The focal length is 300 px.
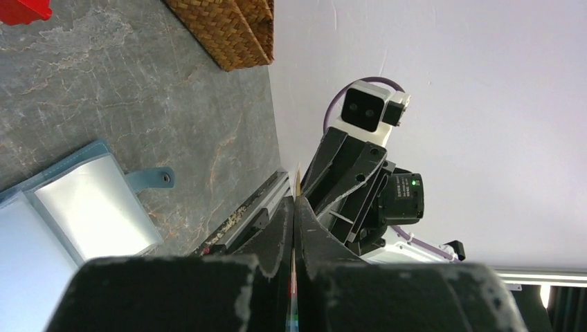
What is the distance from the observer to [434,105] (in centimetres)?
68.1

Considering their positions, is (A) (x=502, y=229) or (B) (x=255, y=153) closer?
(B) (x=255, y=153)

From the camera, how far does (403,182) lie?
0.357 m

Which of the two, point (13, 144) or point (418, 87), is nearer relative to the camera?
point (13, 144)

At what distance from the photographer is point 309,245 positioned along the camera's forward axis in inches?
3.36

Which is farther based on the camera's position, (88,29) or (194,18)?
(194,18)

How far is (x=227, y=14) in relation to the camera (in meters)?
0.360

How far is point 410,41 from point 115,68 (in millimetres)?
591

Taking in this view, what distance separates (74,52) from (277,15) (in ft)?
1.765

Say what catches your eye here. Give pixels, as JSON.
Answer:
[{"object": "card", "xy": [297, 177]}]

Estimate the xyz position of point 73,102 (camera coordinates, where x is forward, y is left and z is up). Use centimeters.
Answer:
(23.7, 18.0, 5.2)

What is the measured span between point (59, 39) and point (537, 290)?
1.087m

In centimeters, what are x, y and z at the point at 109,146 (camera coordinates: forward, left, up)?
(26.7, 17.0, 1.9)

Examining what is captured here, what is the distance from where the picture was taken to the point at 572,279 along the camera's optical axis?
72.5 centimetres

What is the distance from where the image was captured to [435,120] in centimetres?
69.0

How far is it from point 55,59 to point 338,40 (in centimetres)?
57.5

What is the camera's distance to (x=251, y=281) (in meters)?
0.033

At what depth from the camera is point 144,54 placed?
12.42 inches
